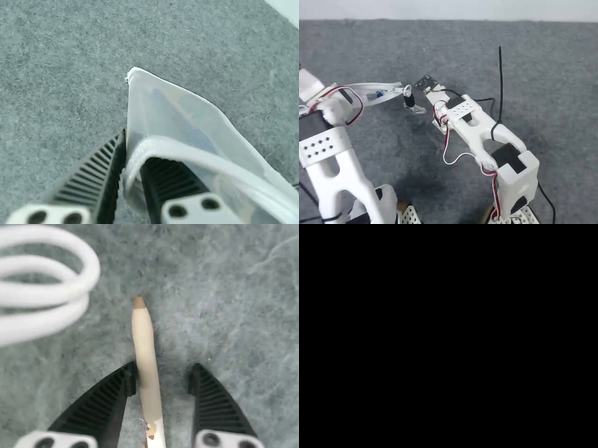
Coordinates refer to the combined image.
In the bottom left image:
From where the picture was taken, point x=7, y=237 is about 3.9 inches away.
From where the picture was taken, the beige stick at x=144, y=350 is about 4.3 inches away.
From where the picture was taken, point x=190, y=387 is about 4.5 inches away.
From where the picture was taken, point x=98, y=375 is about 4.7 inches away.
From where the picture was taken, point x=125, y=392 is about 4.3 inches away.
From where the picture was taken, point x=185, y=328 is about 4.5 inches away.
